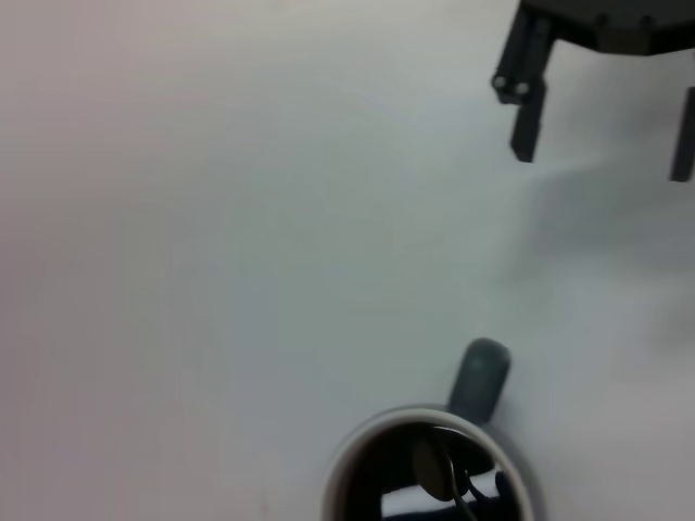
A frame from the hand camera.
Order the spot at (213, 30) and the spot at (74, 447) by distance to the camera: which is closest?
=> The spot at (74, 447)
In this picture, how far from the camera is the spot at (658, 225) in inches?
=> 13.2 inches
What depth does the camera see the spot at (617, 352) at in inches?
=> 12.7 inches
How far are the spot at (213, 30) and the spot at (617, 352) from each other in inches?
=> 12.3 inches
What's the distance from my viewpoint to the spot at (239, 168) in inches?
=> 15.8 inches
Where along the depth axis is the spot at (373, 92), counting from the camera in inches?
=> 15.5 inches
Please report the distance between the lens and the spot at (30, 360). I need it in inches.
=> 15.6 inches
